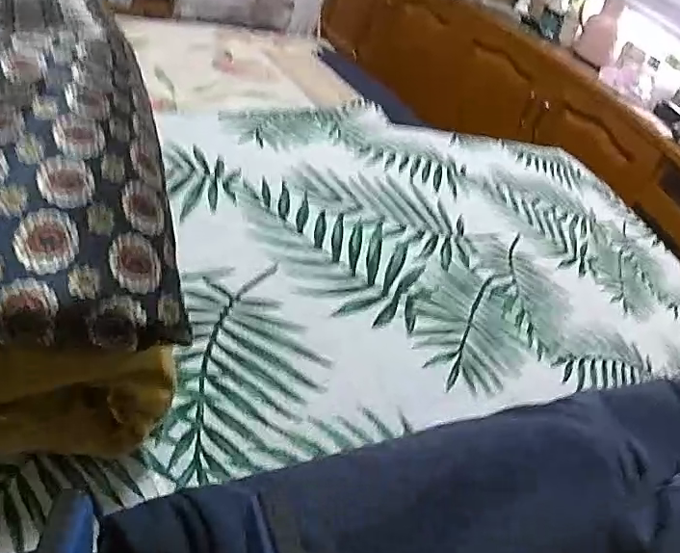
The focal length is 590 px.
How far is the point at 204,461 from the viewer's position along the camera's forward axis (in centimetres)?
18.9

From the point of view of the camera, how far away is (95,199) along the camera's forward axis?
14.3 centimetres

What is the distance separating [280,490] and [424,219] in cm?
24.9

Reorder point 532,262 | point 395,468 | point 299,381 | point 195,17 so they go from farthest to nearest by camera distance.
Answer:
point 195,17
point 532,262
point 299,381
point 395,468

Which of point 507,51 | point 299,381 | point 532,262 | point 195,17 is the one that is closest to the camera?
point 299,381

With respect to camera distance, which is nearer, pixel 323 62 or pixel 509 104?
pixel 323 62

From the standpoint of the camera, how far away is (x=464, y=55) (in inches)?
69.91

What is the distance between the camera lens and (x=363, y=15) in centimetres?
213.5

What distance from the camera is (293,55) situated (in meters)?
1.44

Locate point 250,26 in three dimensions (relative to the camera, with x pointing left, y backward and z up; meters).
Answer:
(0.294, -2.166, 0.980)

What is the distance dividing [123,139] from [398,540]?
0.14m

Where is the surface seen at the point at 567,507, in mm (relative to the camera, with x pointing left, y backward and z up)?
(-81, -181, -72)

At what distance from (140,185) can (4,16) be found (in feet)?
0.55

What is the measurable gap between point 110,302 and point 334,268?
0.17 meters

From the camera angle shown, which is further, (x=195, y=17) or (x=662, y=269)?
(x=195, y=17)

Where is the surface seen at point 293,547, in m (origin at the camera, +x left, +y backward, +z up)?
(0.006, -0.092, -0.045)

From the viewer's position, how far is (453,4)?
177.7 cm

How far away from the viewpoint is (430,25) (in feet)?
6.16

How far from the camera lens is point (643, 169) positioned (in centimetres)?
134.7

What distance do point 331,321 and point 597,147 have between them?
1419 millimetres

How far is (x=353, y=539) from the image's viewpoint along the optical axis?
0.501ft

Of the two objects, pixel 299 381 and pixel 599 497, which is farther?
pixel 299 381

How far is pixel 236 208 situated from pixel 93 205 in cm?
16.9
